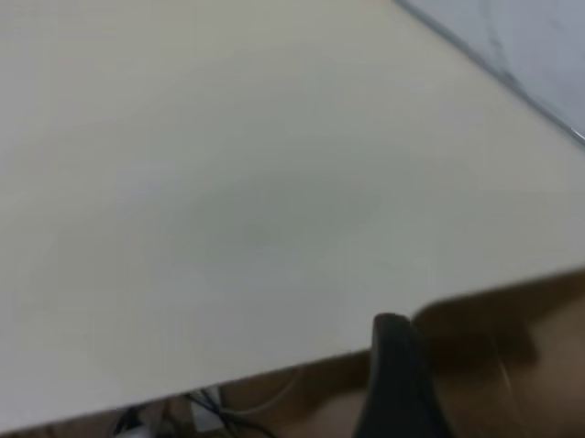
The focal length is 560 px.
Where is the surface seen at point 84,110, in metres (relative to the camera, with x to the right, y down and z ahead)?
(-0.192, -0.101, 0.527)

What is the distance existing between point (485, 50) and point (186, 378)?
396 millimetres

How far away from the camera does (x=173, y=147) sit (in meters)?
0.512

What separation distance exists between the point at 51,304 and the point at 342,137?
28.5cm

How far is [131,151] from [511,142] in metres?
0.339

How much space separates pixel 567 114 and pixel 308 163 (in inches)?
9.15

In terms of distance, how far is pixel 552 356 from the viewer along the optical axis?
1180 millimetres

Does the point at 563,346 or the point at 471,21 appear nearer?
the point at 471,21

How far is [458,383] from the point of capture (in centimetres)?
118.3

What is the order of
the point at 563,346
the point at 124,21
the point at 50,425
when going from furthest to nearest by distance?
the point at 563,346, the point at 124,21, the point at 50,425

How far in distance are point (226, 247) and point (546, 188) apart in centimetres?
27.9

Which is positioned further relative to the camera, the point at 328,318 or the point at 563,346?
the point at 563,346

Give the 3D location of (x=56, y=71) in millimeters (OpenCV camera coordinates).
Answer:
(-224, -141, 542)

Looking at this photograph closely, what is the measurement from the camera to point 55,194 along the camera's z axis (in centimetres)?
49.9

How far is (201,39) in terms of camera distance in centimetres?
55.0

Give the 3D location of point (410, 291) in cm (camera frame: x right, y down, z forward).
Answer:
(9.6, 6.0, 45.7)

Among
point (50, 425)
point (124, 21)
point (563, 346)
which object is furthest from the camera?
point (563, 346)

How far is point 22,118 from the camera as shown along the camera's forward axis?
0.526 m

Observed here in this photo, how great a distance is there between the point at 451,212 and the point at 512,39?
0.181 metres

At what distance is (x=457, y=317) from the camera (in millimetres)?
1242

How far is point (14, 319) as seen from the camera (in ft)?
1.515

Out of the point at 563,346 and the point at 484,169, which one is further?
the point at 563,346

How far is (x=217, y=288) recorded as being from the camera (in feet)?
1.523
